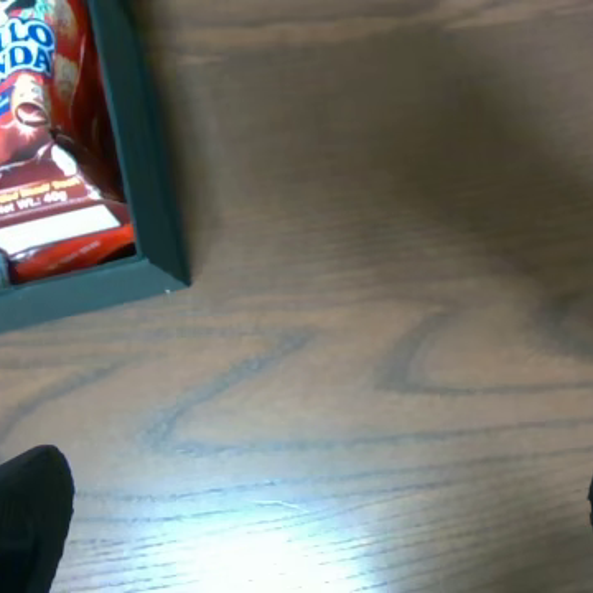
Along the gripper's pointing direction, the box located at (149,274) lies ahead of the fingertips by 16.9 cm.
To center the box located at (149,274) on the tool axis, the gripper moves 8.9 cm to the left and 2.9 cm down.
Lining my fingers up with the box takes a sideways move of 8.9 cm to the left.
